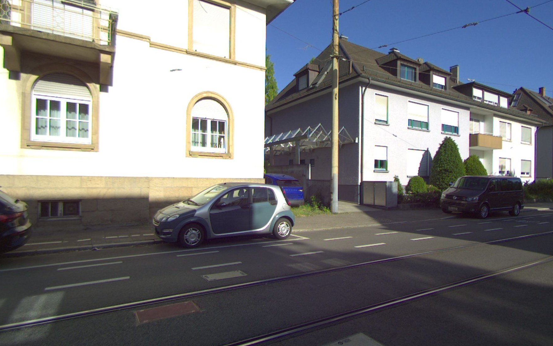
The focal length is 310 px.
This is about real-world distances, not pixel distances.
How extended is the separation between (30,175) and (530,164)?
124ft

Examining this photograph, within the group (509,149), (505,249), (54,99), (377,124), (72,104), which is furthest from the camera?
(509,149)

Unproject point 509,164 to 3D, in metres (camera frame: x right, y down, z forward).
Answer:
(20.71, -0.72, 27.37)

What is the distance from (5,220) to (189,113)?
20.8 ft

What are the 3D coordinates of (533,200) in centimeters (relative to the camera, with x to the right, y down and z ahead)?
(2032, 207, 2439)

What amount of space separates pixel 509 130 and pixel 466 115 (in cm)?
732

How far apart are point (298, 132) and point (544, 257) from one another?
1758 centimetres

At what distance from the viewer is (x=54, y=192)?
331 inches

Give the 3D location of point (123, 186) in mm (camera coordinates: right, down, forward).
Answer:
(-4670, 392, 9329)

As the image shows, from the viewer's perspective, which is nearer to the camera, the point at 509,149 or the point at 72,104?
the point at 72,104

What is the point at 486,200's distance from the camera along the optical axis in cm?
1449

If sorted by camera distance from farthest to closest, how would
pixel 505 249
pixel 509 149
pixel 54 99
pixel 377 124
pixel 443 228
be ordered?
pixel 509 149 > pixel 377 124 > pixel 443 228 > pixel 54 99 > pixel 505 249

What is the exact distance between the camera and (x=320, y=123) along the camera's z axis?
67.1 ft

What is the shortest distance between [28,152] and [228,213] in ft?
18.7

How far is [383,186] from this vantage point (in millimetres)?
16139

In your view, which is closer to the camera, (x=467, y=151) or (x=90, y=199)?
(x=90, y=199)

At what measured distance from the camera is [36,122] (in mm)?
8884

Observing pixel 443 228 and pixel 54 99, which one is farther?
pixel 443 228

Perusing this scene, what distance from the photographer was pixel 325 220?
11.9 metres

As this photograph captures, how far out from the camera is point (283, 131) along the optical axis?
24.5m

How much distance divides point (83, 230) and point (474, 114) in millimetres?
28387

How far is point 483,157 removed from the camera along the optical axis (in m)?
26.0

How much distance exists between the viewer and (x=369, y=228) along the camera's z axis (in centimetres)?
1045
